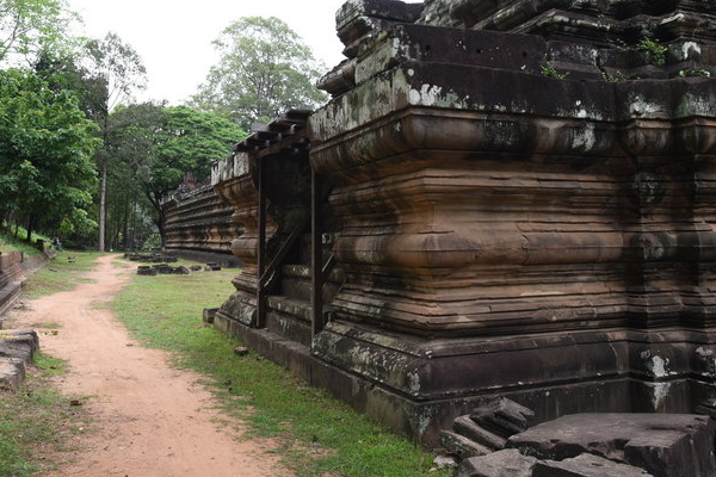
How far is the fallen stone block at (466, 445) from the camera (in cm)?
341.2
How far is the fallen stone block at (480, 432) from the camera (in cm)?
337.9
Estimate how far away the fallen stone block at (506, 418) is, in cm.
342.2
